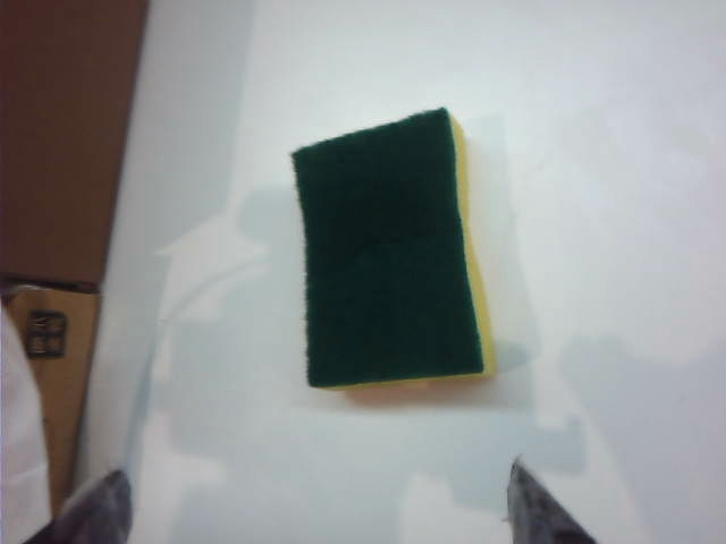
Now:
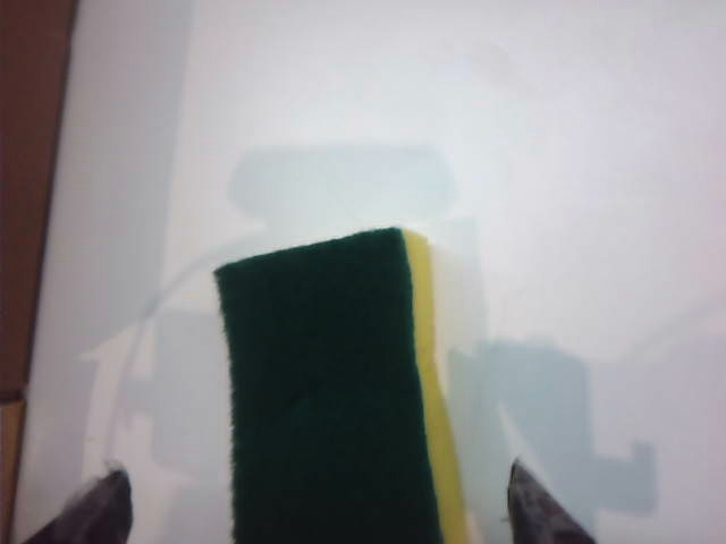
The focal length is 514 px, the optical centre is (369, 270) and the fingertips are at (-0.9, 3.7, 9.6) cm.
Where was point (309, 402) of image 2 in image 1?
[369, 251]
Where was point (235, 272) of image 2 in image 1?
[309, 154]
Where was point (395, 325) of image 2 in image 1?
[442, 183]
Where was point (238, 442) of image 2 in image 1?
[310, 285]
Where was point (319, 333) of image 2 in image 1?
[379, 196]
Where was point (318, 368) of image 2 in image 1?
[377, 224]
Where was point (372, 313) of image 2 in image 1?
[424, 176]
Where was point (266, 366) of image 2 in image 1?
[334, 225]
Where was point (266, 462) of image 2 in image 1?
[333, 298]
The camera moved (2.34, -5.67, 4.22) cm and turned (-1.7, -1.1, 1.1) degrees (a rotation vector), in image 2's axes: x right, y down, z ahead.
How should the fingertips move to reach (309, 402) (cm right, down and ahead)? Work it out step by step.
Match in image 1: (369, 251)
Lens distortion: small
With the camera's turn undone = (369, 251) rotated by (1.7, 1.1, -1.1) degrees = (378, 236)
Disparity in y = 236 − 402 = -166 px
Pixels from centre = 236 − 270 = -34 px
Depth = (focal length × move down − pixels from centre × move ahead) / disparity = (514 × (-5.67) − (-34) × 4.22) / (-166) = (-2914.38 − (-143.48)) / (-166) = -2770.9 / (-166) = 16.7 cm
Right of the camera = (x − centre x) × depth / focal length = (309 − 369) × 16.7 / 514 = -1.9 cm
Down from the camera = (y − centre y) × depth / focal length = (402 − 270) × 16.7 / 514 = 4.3 cm
Offset = (right, down, depth) − fingertips = (-1.9, 4.3, 16.7) − (-0.9, 3.7, 9.6) = (-1.0, 0.6, 7.1) cm
Between the fingers? no
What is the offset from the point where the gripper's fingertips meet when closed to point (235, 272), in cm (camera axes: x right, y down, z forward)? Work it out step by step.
Match in image 1: (309, 154)
Lens distortion: small
With the camera's turn undone = (309, 154) rotated by (1.7, 1.1, -1.1) degrees = (316, 139)
Disparity in y = 139 − 272 = -133 px
Pixels from centre = 139 − 270 = -131 px
Depth = (focal length × move down − pixels from centre × move ahead) / disparity = (514 × (-5.67) − (-131) × 4.22) / (-133) = (-2914.38 − (-552.82)) / (-133) = -2361.56 / (-133) = 17.8 cm
Right of the camera = (x − centre x) × depth / focal length = (235 − 369) × 17.8 / 514 = -4.6 cm
Down from the camera = (y − centre y) × depth / focal length = (272 − 270) × 17.8 / 514 = 0.1 cm
Offset = (right, down, depth) − fingertips = (-4.6, 0.1, 17.8) − (-0.9, 3.7, 9.6) = (-3.7, -3.6, 8.2) cm
Between the fingers? no
